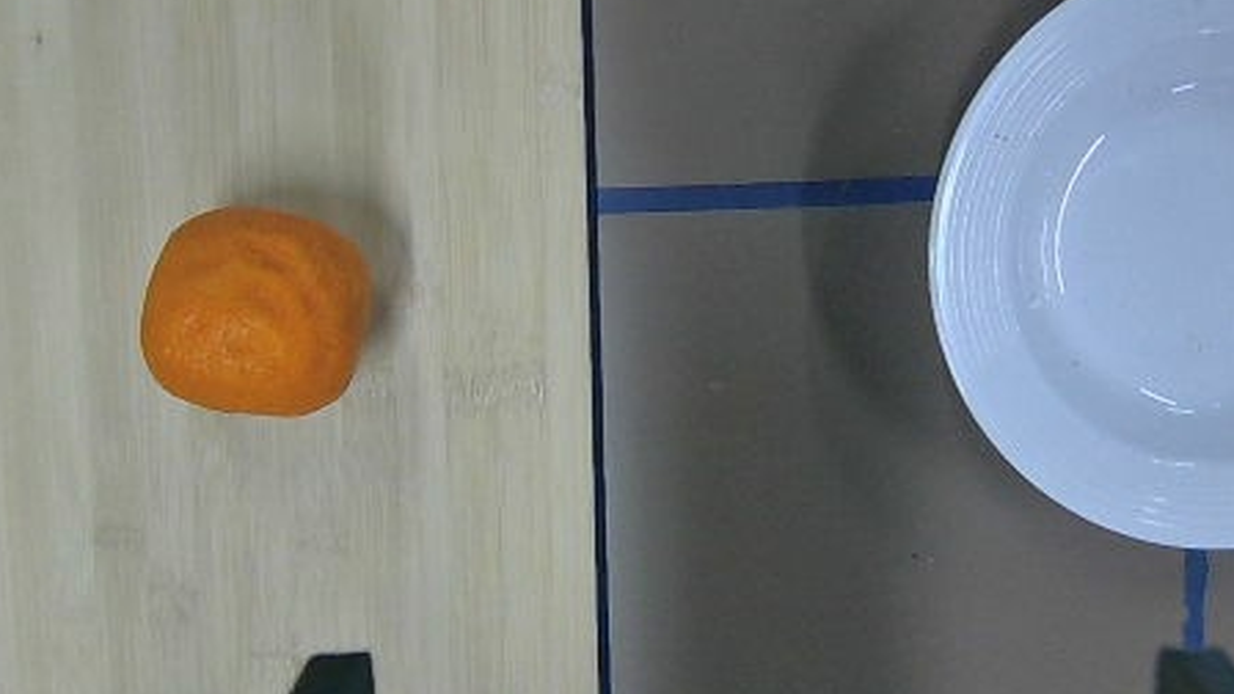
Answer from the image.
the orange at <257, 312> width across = 2.9 in
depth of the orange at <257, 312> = 16.7 in
